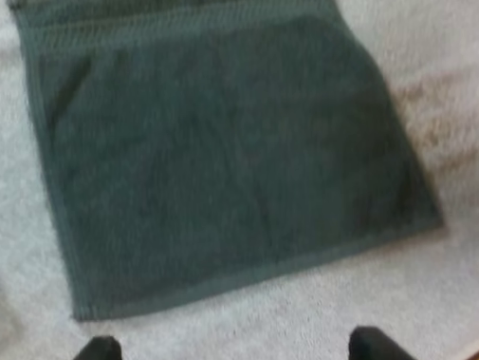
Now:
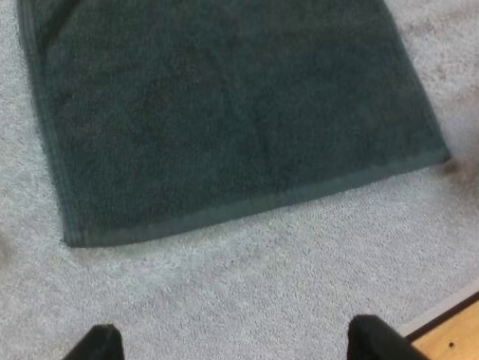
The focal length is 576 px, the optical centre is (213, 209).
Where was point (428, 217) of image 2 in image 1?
[421, 284]
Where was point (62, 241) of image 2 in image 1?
[71, 317]
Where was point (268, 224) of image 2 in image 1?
[269, 294]
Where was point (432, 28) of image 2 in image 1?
[425, 94]
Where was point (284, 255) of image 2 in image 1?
[284, 324]
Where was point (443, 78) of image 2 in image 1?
[435, 143]
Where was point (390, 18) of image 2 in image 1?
[384, 85]
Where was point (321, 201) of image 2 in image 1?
[319, 270]
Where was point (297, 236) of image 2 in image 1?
[296, 305]
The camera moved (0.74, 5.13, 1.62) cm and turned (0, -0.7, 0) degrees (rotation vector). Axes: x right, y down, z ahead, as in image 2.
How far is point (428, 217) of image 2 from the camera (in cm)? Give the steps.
In image 1: (421, 284)
Lens distortion: small
Without the rotation = (421, 284) rotated by (0, 0.7, 0) degrees = (429, 284)
Disparity in y = 284 − 217 = 67 px
Pixels from centre = 284 − 209 = 75 px
Depth = (focal length × move down − pixels from centre × move ahead) ÷ disparity = (576 × 5.13 − 75 × 1.62) ÷ 67 = (2954.88 − 121.5) ÷ 67 = 2833.38 ÷ 67 = 42.3 cm
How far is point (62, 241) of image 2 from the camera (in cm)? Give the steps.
In image 1: (71, 317)
Lens distortion: small
Without the rotation = (71, 317) rotated by (0, 0.7, 0) degrees = (78, 317)
Disparity in y = 317 − 241 = 76 px
Pixels from centre = 317 − 209 = 108 px
Depth = (focal length × move down − pixels from centre × move ahead) ÷ disparity = (576 × 5.13 − 108 × 1.62) ÷ 76 = (2954.88 − 174.96) ÷ 76 = 2779.92 ÷ 76 = 36.6 cm
